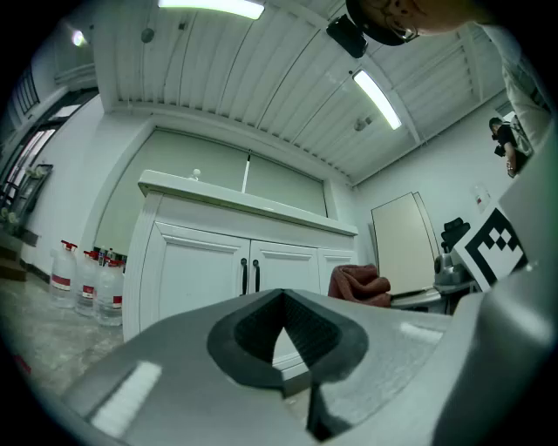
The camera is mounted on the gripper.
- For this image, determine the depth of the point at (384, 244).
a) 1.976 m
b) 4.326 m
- a) 1.976 m
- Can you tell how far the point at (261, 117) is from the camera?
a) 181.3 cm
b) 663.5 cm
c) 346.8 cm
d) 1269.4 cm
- a) 181.3 cm
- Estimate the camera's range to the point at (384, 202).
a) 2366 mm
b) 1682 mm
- a) 2366 mm
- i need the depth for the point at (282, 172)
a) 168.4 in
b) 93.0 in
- b) 93.0 in
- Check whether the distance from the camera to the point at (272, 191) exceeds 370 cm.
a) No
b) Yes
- a) No
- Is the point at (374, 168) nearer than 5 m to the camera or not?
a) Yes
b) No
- a) Yes
